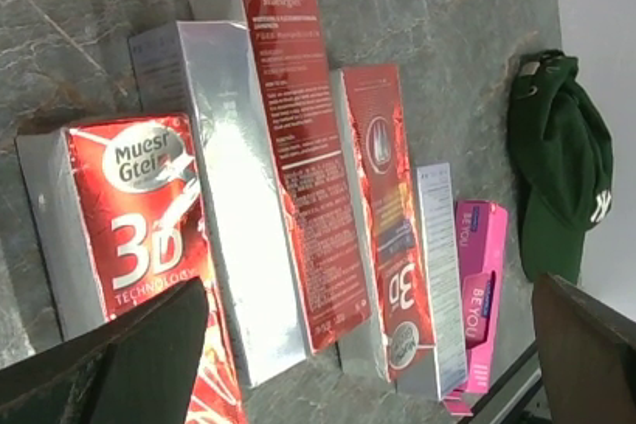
Ignoring the half of the frame that the part of the red Muesrgtei carton at <112, 185> is missing from, which half remains to look at, right or left? Answer in JSON. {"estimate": "left"}
Would turning the camera left swing it away from or toward the pink carton at <481, 221>? Answer in JSON. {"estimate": "away from"}
If you stood behind the camera looking the way it points, which hand would be on the side of the pink carton at <481, 221>: right or left? Answer in JSON. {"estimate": "right"}
